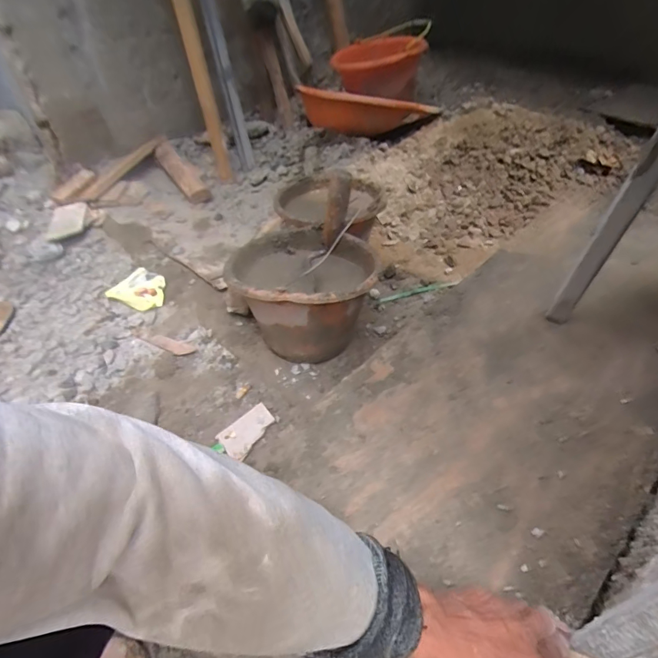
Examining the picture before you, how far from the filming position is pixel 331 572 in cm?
27.0

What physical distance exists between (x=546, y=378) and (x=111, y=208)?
115.4 centimetres

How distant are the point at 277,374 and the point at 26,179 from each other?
1.23m

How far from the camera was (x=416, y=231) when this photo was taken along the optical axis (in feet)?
3.40

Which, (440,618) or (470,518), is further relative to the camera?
(470,518)

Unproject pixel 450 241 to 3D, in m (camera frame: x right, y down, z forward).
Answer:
(0.298, -0.216, 1.008)

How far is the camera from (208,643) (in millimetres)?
256

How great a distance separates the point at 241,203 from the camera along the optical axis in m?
1.17

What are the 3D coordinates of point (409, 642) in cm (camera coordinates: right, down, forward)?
(5.5, 21.4, 28.1)

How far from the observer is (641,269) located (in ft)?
2.39

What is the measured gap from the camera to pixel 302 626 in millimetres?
265

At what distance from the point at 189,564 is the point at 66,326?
2.727 ft

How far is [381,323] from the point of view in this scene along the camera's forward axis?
817mm

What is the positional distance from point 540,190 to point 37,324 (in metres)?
1.26

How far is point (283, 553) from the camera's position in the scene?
25.8cm

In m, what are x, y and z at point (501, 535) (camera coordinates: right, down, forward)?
(0.187, 0.224, 0.446)

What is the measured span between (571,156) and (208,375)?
1143 mm

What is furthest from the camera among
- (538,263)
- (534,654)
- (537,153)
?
(537,153)

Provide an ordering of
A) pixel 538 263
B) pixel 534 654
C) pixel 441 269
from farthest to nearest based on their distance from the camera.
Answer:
pixel 441 269
pixel 538 263
pixel 534 654

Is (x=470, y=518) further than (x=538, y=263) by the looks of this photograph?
No

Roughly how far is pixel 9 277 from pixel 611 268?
1.36 metres

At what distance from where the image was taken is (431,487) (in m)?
0.49
